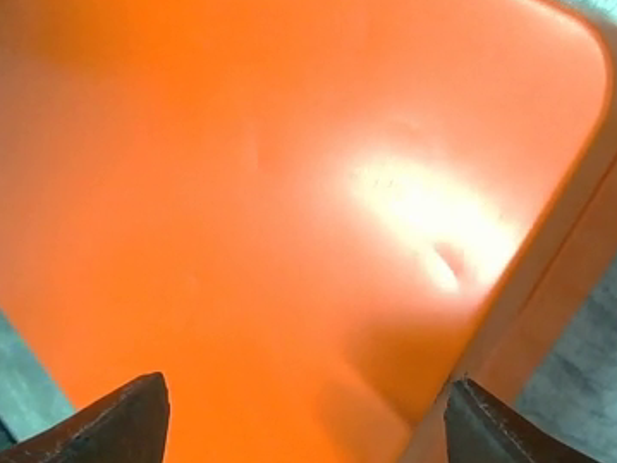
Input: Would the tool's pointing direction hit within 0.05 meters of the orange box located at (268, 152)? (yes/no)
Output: Yes
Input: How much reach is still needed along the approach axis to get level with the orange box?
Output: 0.059 meters
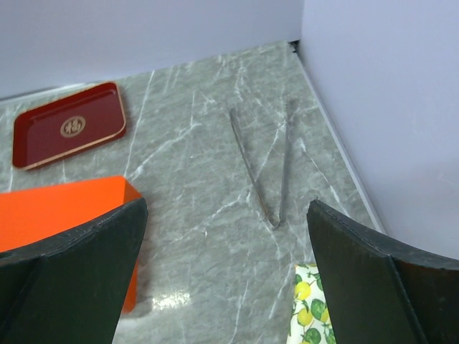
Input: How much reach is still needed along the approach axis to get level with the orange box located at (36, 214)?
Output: 0.141 meters
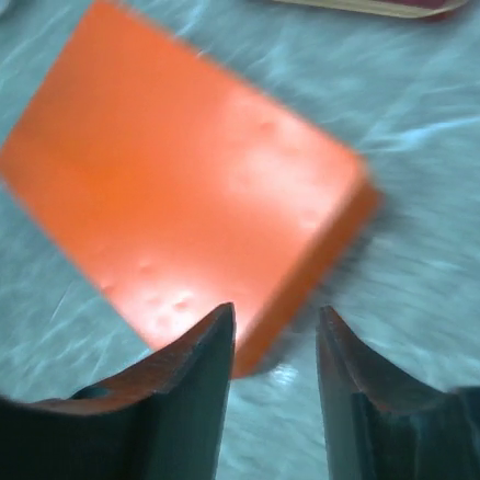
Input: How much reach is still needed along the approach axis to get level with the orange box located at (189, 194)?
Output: 0.164 meters
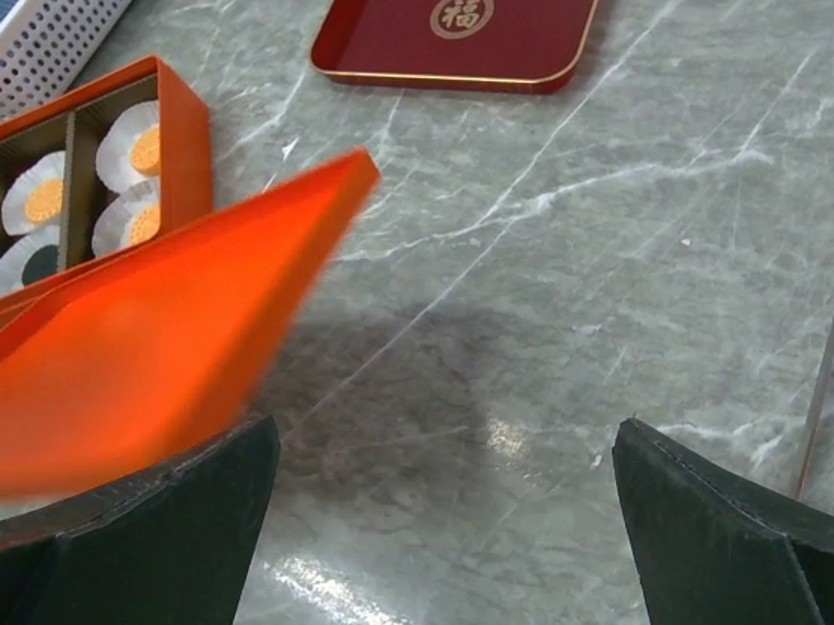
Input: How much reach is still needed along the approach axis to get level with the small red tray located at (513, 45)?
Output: 0.411 meters
